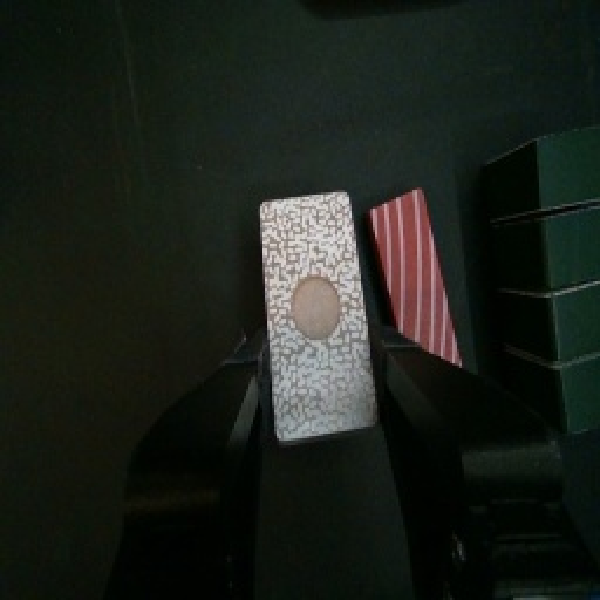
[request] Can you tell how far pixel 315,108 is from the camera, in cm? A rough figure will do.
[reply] Maybe 17cm.
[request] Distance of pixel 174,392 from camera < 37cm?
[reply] Yes.
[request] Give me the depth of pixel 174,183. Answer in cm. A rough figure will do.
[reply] Its depth is about 17cm.
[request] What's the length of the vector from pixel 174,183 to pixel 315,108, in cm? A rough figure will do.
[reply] The distance is about 7cm.
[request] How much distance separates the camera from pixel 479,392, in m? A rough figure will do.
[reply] That's 0.09m.
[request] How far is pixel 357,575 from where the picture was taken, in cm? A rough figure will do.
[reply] 17cm, roughly.
